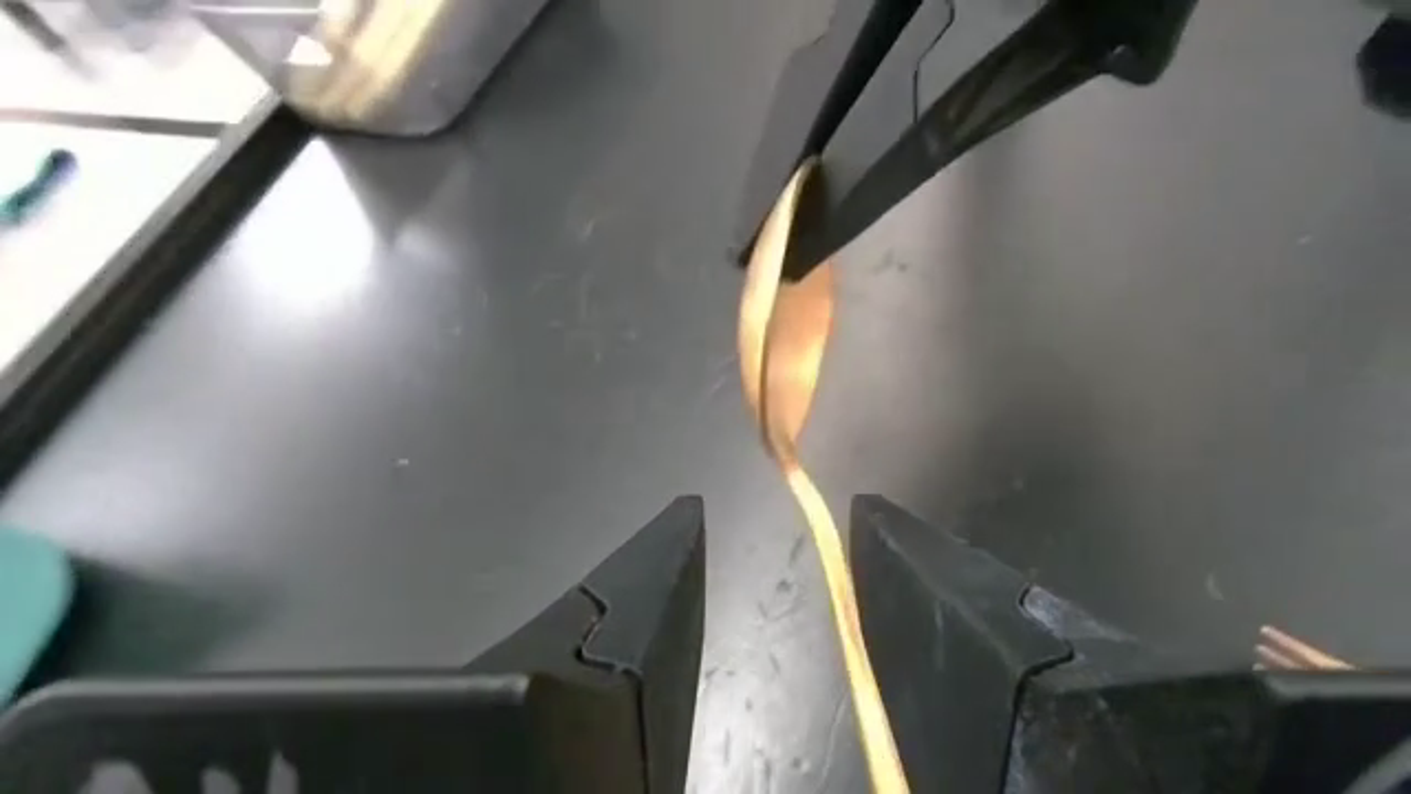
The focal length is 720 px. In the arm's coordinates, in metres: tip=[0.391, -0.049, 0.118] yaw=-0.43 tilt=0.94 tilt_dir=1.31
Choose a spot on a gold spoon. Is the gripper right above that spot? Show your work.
Gold spoon: pixel (785, 309)
Where the gripper would land: (840, 687)
Error right in the image ≈ 0.004 m
Error up in the image ≈ 0.044 m
Image right, in the arm's axes = (cos(yaw), sin(yaw)) = (cos(-0.43), sin(-0.43)) = (0.909, -0.417)
Image up, in the arm's axes = (-sin(yaw), cos(yaw)) = (0.417, 0.909)
Move = error right · image right + error up · image up = 0.004 · (0.909, -0.417) + 0.044 · (0.417, 0.909) = (0.022, 0.038) m
Goal = tip + move = (0.391, -0.049) + (0.022, 0.038) = (0.413, -0.011) m
Length of the move = √(0.022² + 0.038²) = 0.044 m
Lined up (within 0.02 m)? 0.044 ≥ 0.02, so no
